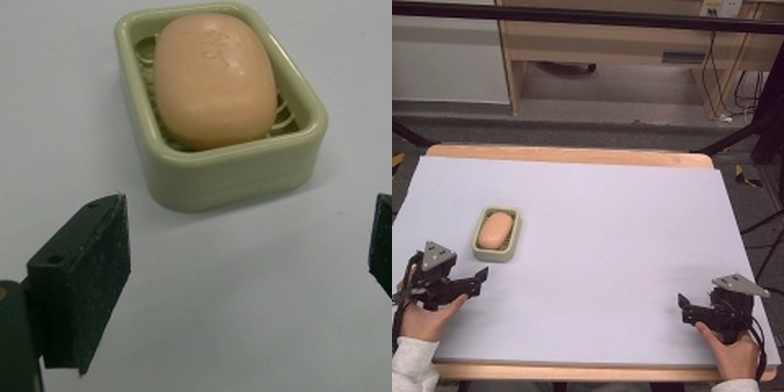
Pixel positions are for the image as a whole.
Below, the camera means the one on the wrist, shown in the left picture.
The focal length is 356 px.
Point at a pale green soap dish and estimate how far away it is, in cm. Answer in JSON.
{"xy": [234, 173], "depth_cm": 15.4}
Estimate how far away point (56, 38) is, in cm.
24.3
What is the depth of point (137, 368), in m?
0.128
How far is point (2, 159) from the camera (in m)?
0.181
